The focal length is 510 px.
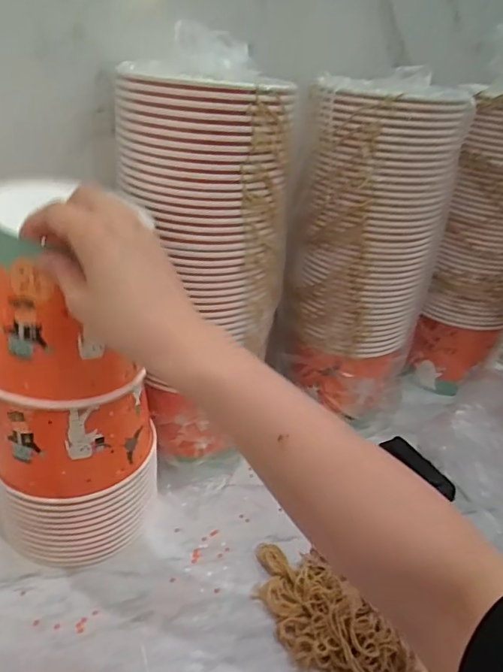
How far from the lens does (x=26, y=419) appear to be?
0.445 metres

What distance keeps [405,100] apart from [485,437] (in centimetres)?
38.5

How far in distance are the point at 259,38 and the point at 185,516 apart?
1.802 ft

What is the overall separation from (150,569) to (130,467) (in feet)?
0.361

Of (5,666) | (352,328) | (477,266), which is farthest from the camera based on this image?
(477,266)

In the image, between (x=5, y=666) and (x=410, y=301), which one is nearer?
(x=5, y=666)

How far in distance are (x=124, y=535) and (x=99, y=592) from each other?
0.196 ft

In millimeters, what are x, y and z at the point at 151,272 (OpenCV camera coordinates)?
(-60, -38, 308)

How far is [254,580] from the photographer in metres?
0.515

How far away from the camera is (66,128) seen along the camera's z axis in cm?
51.8

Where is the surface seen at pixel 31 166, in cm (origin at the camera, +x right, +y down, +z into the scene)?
(-21.6, -16.6, 50.5)

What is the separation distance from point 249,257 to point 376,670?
383 mm

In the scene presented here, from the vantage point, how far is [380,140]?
0.536 m

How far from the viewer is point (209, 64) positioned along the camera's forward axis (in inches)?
18.90

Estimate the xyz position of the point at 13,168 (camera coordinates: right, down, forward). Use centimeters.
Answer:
(-23.0, -16.2, 49.8)

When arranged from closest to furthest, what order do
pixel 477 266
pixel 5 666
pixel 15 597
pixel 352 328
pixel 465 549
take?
pixel 465 549, pixel 5 666, pixel 15 597, pixel 352 328, pixel 477 266

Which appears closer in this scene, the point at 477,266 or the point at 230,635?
the point at 230,635

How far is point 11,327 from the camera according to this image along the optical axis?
384 millimetres

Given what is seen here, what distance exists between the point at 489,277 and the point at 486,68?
0.277 meters

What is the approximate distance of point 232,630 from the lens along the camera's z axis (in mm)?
477

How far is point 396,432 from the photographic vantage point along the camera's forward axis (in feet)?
2.374

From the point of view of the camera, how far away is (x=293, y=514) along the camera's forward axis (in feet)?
1.064

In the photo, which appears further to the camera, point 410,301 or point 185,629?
point 410,301
